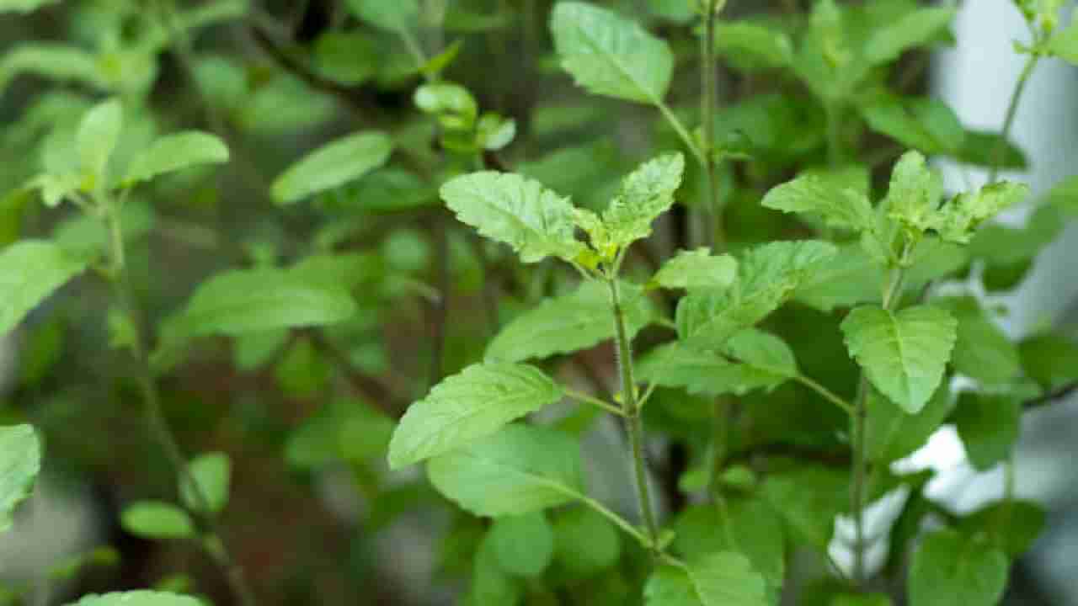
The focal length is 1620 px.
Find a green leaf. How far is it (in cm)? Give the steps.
Position in the image: (262, 302)
Endpoints: (184, 309), (350, 298)
Size in pixels = √((350 - 184)² + (309 - 298)²) = 166 px
Physical size ≈ 4.4 cm
Depth = focal length × physical size / size in pixels = 1620 × 4.4 / 166 = 42.9 cm
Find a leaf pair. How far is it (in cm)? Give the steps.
Position in the image: (559, 217)
Endpoints: (458, 217), (672, 204)
Size in pixels = √((672 - 458)² + (217 - 204)²) = 214 px
Physical size ≈ 4.4 cm
Depth = focal length × physical size / size in pixels = 1620 × 4.4 / 214 = 33.3 cm
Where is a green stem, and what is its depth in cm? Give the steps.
Position in the image: (859, 433)
Endpoints: (853, 579), (908, 246)
Size in pixels = √((908 - 853)² + (579 - 246)²) = 338 px
Physical size ≈ 8.0 cm
Depth = focal length × physical size / size in pixels = 1620 × 8.0 / 338 = 38.3 cm
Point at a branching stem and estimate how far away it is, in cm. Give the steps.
Position in the image: (633, 414)
Endpoints: (613, 274), (657, 556)
Size in pixels = √((657 - 613)² + (556 - 274)²) = 285 px
Physical size ≈ 6.2 cm
Depth = focal length × physical size / size in pixels = 1620 × 6.2 / 285 = 35.2 cm
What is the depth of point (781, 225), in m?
0.485
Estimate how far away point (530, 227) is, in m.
0.330
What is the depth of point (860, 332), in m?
0.333
